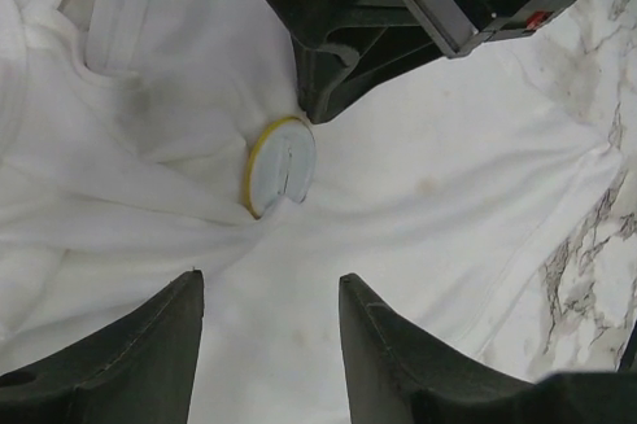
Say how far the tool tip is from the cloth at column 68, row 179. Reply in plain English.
That's about 9.3 cm.
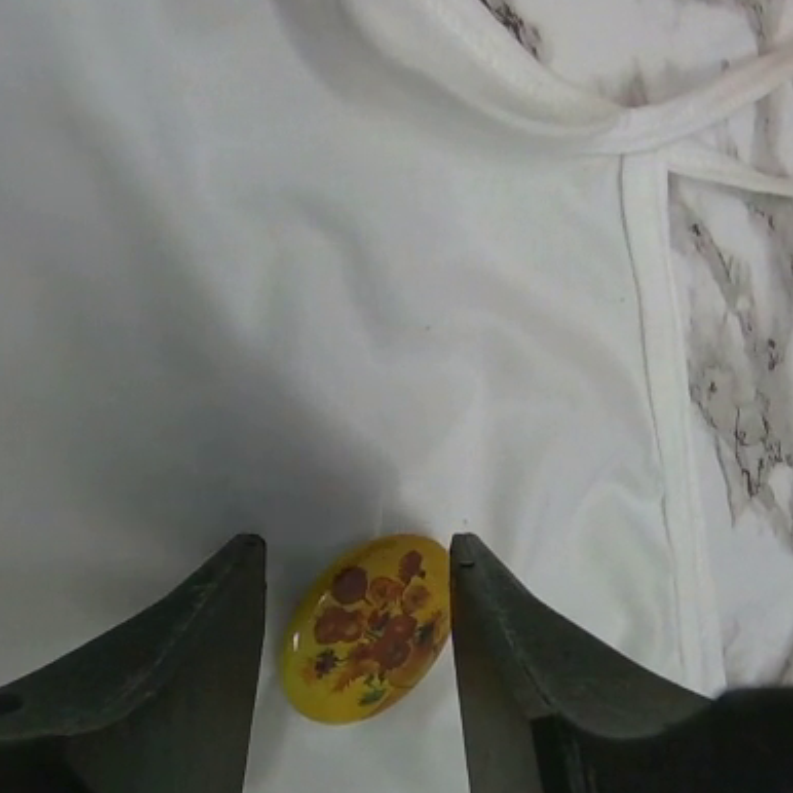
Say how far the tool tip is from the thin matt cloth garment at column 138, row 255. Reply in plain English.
That's about 6.4 cm.
